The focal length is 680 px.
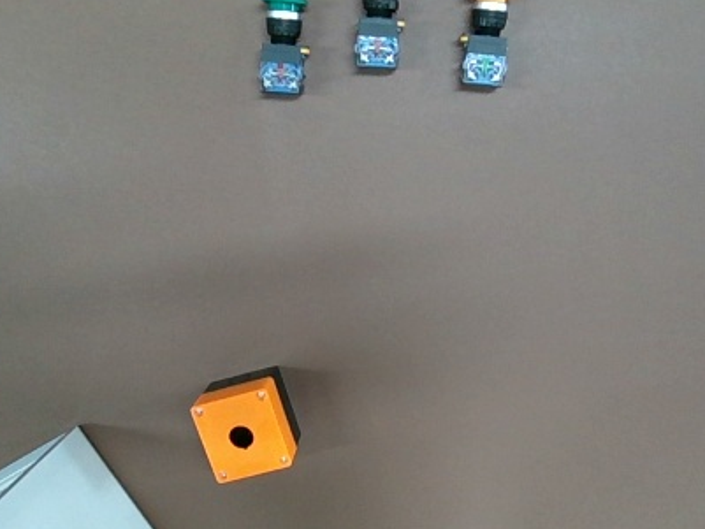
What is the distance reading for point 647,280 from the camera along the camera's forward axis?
61.6 cm

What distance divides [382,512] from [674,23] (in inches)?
20.91

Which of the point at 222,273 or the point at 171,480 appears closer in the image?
the point at 222,273

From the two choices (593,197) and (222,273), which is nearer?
(593,197)

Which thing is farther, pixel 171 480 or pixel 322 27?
pixel 171 480

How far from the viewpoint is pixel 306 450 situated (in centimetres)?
67.4

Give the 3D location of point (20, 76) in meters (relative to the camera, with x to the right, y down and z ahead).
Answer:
(-0.290, -0.164, 0.626)

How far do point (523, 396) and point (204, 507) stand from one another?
1.125 feet

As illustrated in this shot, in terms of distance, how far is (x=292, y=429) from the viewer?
643 mm

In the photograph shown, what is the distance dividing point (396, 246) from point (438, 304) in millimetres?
68

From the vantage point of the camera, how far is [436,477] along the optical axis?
0.669 m

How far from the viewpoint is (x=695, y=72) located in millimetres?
579

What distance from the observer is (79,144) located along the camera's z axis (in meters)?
0.634

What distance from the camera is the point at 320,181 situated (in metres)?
0.623

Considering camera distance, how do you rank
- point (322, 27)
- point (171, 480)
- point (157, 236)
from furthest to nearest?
point (171, 480), point (157, 236), point (322, 27)

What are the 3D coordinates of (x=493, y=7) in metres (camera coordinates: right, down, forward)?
(0.114, -0.207, 0.557)

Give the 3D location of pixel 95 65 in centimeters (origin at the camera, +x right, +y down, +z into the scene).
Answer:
(-22.2, -17.2, 61.9)

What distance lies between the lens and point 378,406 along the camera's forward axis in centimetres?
66.0

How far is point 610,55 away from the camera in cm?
58.3

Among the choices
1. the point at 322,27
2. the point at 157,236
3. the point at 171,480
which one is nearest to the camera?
the point at 322,27

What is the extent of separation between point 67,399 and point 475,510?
1.386ft

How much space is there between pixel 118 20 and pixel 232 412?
353 mm

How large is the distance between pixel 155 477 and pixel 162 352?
5.30 inches
